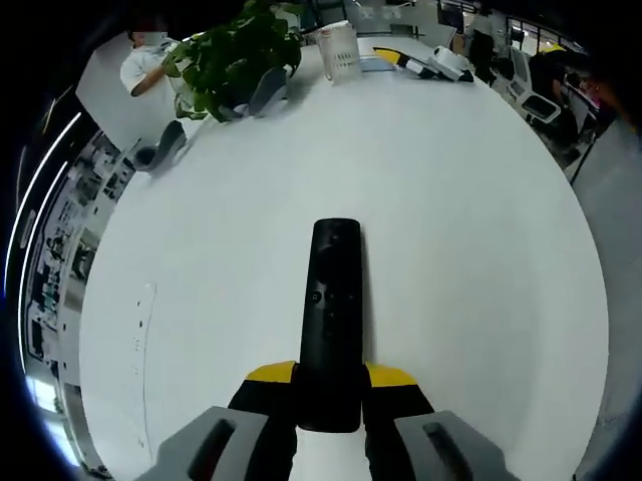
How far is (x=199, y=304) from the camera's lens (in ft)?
0.59

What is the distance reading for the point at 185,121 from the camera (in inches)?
20.98

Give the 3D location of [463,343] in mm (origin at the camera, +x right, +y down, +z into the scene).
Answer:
(93, 61, 120)

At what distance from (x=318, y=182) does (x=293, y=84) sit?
398mm

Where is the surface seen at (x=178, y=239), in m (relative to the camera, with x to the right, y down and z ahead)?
(-0.207, -0.023, 0.228)

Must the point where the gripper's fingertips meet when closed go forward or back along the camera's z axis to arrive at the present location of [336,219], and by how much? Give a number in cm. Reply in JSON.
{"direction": "forward", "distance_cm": 2.3}

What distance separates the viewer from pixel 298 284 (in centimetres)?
16.6

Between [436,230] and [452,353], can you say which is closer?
[452,353]

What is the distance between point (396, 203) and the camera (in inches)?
7.00

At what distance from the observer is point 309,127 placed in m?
0.26

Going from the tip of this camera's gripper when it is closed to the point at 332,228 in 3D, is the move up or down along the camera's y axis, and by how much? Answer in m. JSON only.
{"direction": "up", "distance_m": 0.070}

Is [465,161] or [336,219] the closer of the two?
[336,219]

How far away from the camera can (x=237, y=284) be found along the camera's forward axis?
0.587ft

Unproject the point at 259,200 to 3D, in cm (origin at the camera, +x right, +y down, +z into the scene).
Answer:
(-8.0, -6.1, 21.6)

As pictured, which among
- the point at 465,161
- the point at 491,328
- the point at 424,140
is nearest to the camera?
the point at 491,328

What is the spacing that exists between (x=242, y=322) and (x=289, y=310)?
4.6 centimetres

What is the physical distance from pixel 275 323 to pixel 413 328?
104mm

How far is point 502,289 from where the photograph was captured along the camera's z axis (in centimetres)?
12.7

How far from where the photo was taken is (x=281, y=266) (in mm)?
176

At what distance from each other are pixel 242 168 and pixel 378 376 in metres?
0.28

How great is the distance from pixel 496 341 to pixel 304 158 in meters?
0.26

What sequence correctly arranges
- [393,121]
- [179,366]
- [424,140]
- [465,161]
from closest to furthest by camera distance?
[179,366] → [465,161] → [424,140] → [393,121]

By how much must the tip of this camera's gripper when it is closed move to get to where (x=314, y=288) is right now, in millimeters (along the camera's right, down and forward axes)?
(-8, -31, 5)

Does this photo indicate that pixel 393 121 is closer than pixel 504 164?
No

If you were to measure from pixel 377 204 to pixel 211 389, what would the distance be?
0.23 m

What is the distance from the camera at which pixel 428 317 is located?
13.4 cm

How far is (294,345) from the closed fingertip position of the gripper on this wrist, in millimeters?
37
